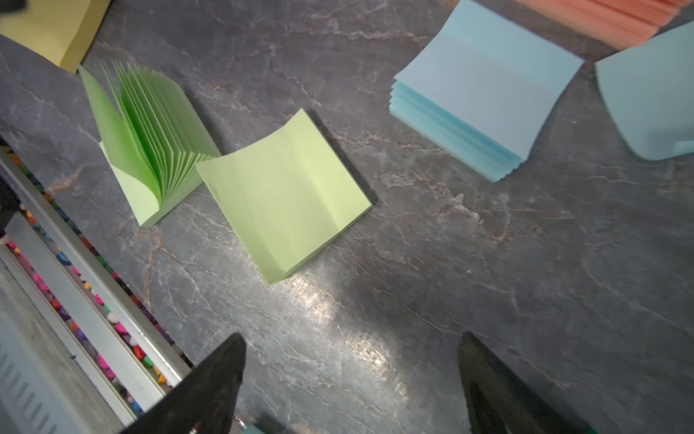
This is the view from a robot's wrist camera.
Input: Sideways direction to move the gripper away from the thin light blue page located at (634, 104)?
Output: Left
Input: To narrow the gap to the thin light blue page, which vertical direction should the gripper move in the picture?
Output: Up
